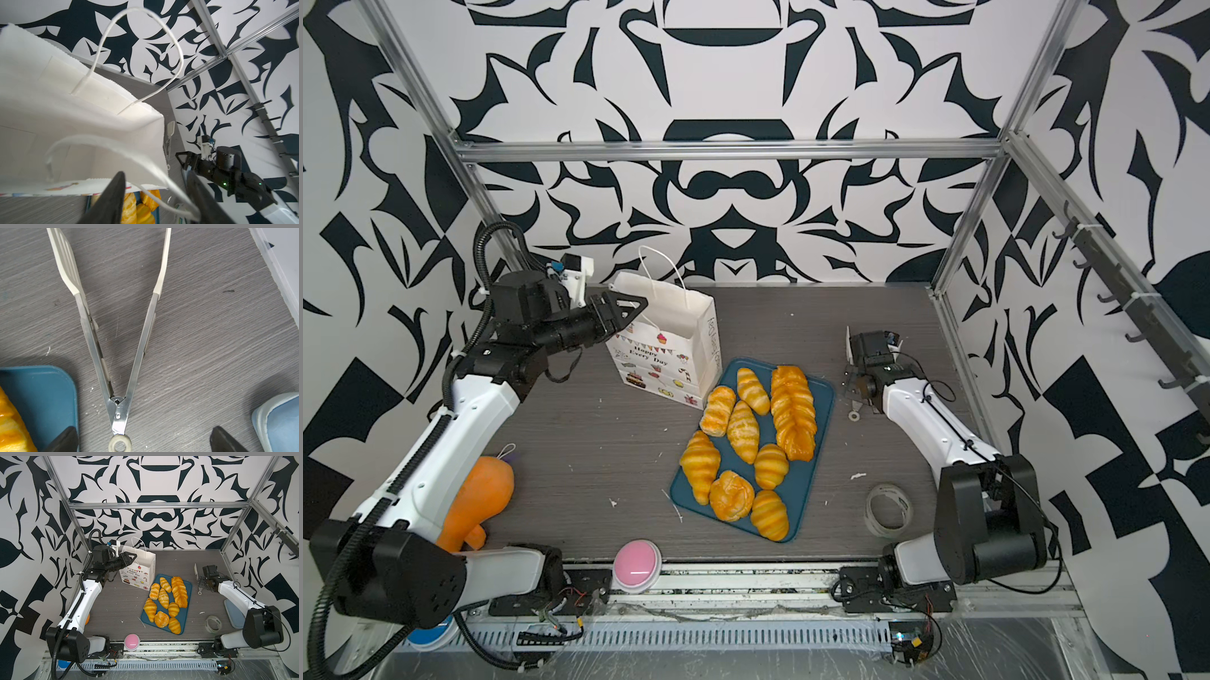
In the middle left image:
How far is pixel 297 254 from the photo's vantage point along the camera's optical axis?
0.245 meters

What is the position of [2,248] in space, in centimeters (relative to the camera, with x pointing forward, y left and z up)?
(20.4, 20.0, 11.7)

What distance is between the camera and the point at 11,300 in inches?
7.62

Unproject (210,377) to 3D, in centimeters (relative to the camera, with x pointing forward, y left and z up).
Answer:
(20.0, -8.0, -4.7)

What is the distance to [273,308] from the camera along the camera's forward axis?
225mm

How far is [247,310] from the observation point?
0.221 metres

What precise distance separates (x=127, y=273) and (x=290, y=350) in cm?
24.8

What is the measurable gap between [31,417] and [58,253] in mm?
176

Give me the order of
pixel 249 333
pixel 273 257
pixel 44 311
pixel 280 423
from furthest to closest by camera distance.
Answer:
pixel 273 257 → pixel 249 333 → pixel 44 311 → pixel 280 423

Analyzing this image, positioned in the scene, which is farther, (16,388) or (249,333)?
(249,333)

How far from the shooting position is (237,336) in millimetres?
213

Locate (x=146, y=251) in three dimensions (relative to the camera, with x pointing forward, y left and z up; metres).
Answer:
(0.221, 0.005, 0.118)

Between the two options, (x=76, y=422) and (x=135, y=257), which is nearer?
(x=76, y=422)

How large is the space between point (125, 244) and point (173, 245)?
70mm

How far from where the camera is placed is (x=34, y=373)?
177 millimetres

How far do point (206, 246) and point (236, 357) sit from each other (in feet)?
0.516

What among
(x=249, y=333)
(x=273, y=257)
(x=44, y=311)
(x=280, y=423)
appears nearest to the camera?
(x=280, y=423)

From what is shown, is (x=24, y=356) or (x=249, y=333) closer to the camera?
(x=24, y=356)

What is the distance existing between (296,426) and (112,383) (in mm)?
209

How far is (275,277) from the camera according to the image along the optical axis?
23.6cm

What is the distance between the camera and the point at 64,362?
0.186 meters

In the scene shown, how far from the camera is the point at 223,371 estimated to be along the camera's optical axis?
20.3 centimetres

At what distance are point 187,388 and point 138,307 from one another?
120 mm
